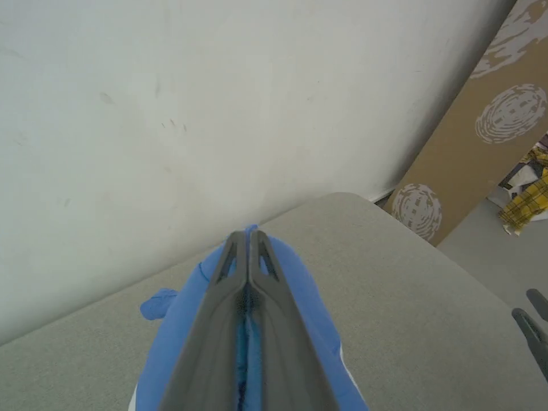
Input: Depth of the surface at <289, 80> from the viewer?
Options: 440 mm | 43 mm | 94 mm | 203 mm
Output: 440 mm
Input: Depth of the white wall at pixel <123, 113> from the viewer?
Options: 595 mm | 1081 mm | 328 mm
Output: 328 mm
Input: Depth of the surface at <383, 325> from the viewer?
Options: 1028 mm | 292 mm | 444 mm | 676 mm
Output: 444 mm
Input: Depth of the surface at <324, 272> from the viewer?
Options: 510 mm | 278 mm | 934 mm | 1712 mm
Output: 510 mm
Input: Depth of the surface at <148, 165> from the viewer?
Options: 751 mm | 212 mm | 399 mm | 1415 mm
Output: 399 mm
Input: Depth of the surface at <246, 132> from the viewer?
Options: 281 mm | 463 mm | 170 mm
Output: 463 mm
